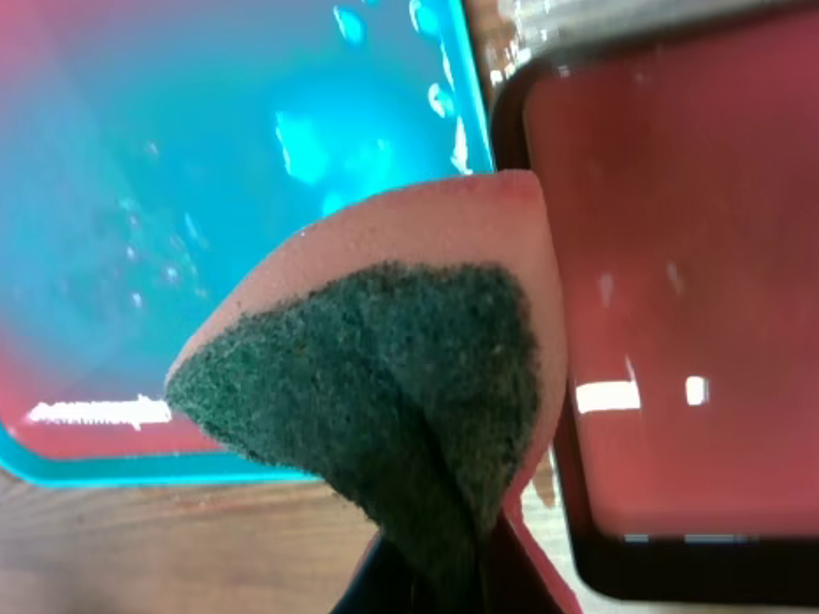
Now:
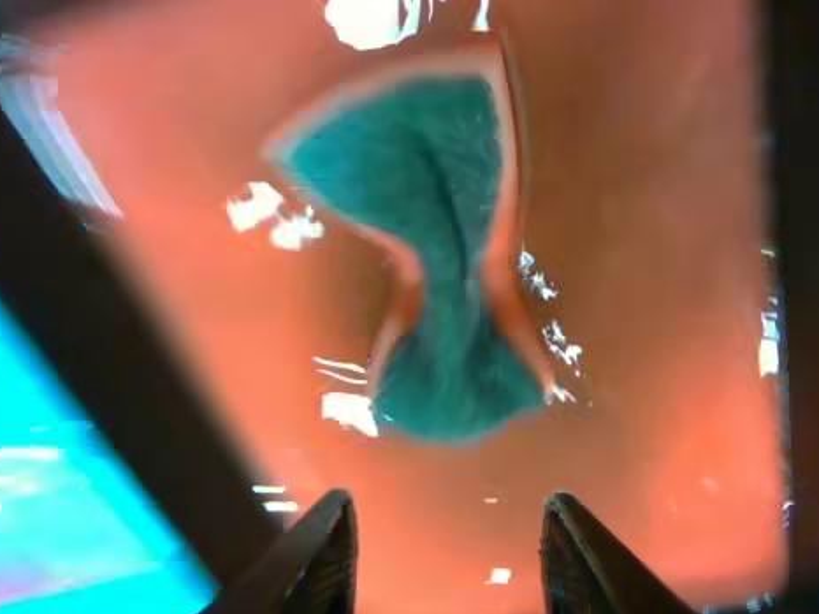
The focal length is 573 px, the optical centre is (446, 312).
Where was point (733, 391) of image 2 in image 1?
out of view
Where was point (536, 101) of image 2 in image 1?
out of view
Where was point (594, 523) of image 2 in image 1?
on the gripper
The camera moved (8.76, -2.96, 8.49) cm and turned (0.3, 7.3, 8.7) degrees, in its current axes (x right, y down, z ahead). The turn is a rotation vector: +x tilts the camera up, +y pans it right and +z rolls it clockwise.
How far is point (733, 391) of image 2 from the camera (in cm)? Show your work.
Same point in image 1: out of view, so can't triangulate
Depth by eye ≈ 18.3 cm
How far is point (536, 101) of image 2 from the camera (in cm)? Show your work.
Same point in image 1: out of view, so can't triangulate
Depth by eye ≈ 14.6 cm
